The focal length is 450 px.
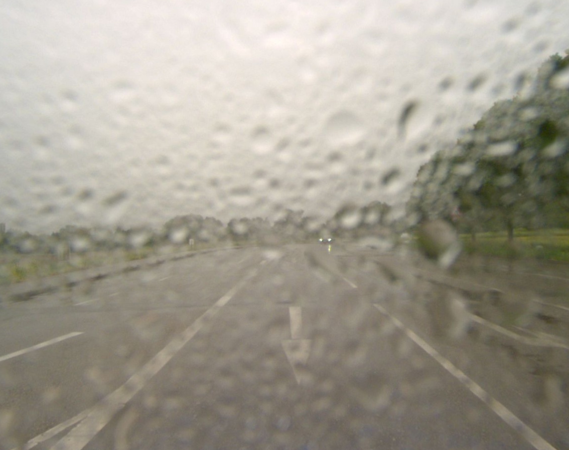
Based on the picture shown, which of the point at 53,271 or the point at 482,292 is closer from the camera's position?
the point at 482,292

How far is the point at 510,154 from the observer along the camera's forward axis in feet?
89.3

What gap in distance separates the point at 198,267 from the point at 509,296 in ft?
55.4

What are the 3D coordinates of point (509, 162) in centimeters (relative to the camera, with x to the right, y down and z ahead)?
(1399, -381, 2862)

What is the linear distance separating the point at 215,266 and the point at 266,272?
5.74 m

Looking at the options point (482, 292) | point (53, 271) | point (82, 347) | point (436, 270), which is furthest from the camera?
point (53, 271)

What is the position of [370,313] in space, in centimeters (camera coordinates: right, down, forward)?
(168, 176, 891)

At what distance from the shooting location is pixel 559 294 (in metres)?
10.9

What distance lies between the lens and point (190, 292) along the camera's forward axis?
13.9 meters

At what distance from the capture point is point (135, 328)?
8.56 metres

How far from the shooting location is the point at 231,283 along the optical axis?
15.3 metres

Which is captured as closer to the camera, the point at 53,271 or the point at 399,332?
the point at 399,332

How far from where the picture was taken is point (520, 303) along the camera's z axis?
9477 millimetres

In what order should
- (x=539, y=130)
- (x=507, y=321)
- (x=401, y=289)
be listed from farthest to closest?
(x=539, y=130) → (x=401, y=289) → (x=507, y=321)

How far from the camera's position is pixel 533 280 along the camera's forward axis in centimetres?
1414

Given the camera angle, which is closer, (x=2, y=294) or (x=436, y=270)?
(x=2, y=294)

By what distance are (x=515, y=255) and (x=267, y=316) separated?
1903 cm

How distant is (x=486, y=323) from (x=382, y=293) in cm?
425

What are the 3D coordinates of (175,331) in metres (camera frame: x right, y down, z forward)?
(-1.97, 1.92, 8.02)

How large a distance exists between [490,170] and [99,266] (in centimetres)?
2811

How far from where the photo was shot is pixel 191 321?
9038 millimetres

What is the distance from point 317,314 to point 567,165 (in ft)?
75.3

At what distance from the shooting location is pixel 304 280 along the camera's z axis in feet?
51.4
